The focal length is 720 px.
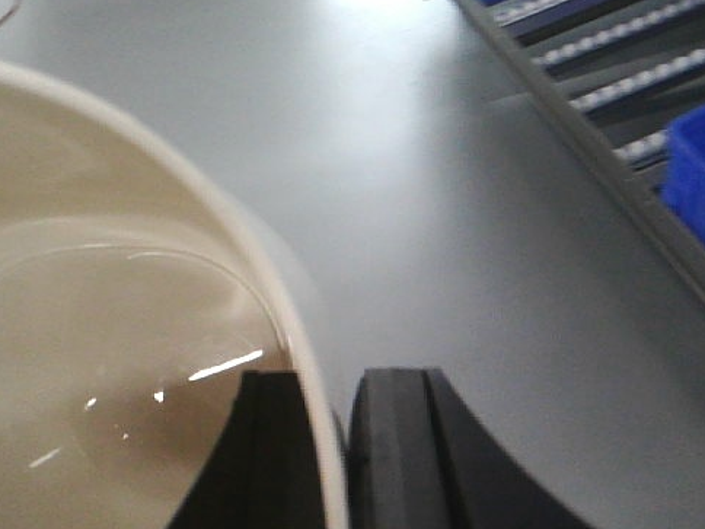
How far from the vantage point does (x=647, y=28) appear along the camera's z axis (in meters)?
1.536

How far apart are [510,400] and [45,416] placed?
3.520 feet

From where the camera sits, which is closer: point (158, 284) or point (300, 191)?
point (158, 284)

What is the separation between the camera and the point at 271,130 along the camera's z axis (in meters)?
1.634

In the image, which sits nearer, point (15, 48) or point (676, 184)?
point (676, 184)

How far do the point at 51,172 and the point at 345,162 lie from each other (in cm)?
142.4

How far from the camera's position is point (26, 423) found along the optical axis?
179 millimetres

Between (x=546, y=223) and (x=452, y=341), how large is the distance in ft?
1.081

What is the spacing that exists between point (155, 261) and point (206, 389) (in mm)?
34

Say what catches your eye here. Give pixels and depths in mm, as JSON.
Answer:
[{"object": "white bin", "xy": [63, 338], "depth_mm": 178}, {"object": "roller shelf", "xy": [662, 47], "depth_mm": 1615}, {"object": "grey floor", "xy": [356, 147], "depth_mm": 1579}]

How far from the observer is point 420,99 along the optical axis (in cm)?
165.8

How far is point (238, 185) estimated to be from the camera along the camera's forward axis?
5.031 feet

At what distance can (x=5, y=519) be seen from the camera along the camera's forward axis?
0.567ft

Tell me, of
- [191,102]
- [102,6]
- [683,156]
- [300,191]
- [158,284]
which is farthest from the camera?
[102,6]

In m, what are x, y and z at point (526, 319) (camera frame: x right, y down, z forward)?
(0.304, 0.096, 1.277)

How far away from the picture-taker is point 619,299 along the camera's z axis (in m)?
1.281

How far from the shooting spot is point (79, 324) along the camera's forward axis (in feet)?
0.583

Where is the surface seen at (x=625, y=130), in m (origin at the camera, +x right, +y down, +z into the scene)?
(0.568, -0.280, 1.505)
